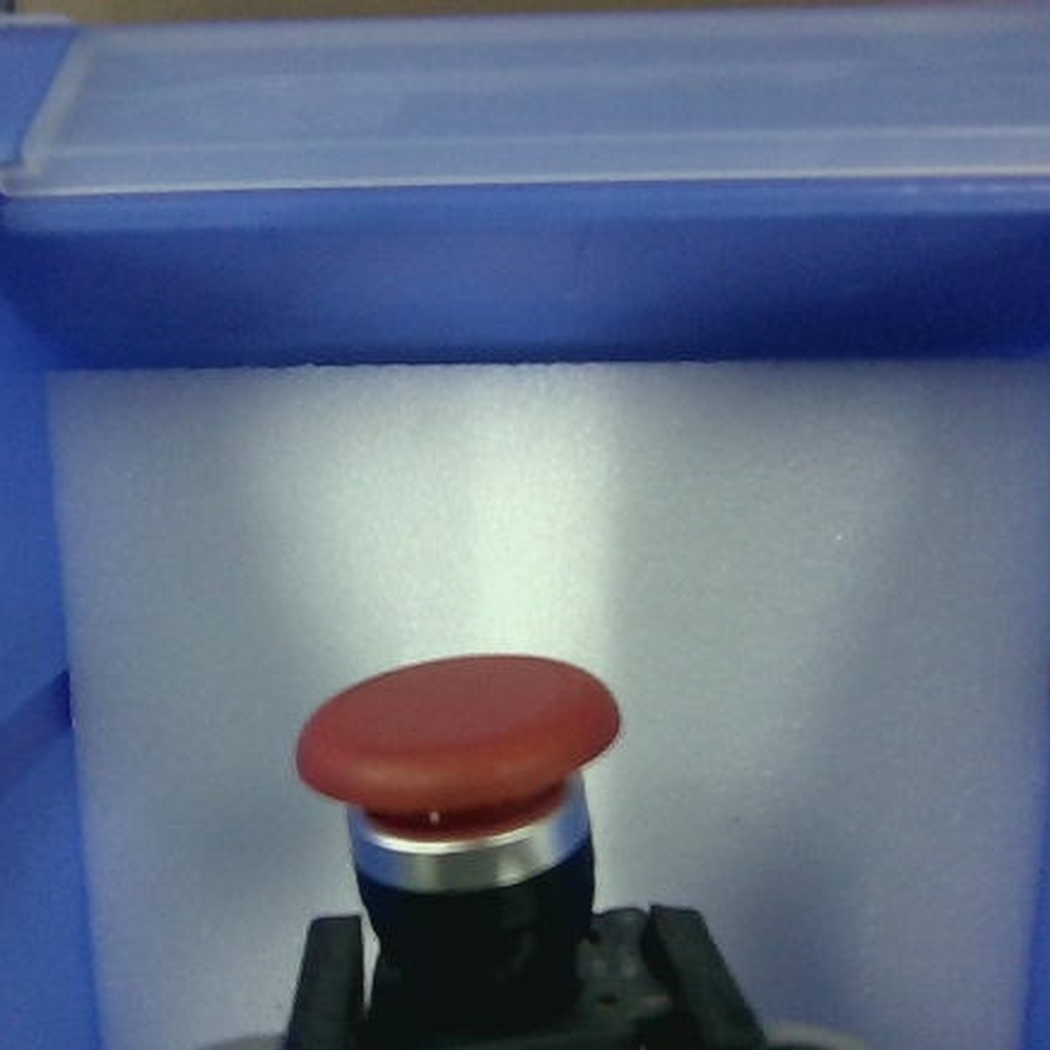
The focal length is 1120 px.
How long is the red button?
Maybe 4.1 cm.

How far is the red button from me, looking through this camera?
The red button sits about 13.6 cm away.

